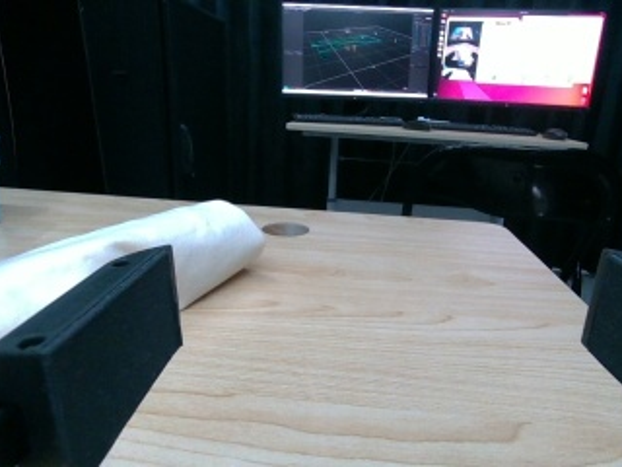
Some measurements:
> Compute the norm of the vector from point (395, 162) to point (251, 343).
(1) 392 centimeters
(2) 185 centimeters
(2) 185 centimeters
> Compute the norm of the vector from point (529, 384) to point (440, 47).
(1) 682 centimeters
(2) 172 centimeters
(3) 343 centimeters
(4) 86 centimeters
(2) 172 centimeters
> Compute the norm of the vector from point (240, 320) to point (207, 154).
(1) 80 centimeters
(2) 371 centimeters
(3) 37 centimeters
(4) 173 centimeters
(4) 173 centimeters
> Order point (529, 384) and point (440, 47) by distance to the camera: which is closest?
(1) point (440, 47)
(2) point (529, 384)
(2) point (529, 384)
> Report the depth value at point (207, 154).
(1) 89 centimeters
(2) 190 centimeters
(2) 190 centimeters
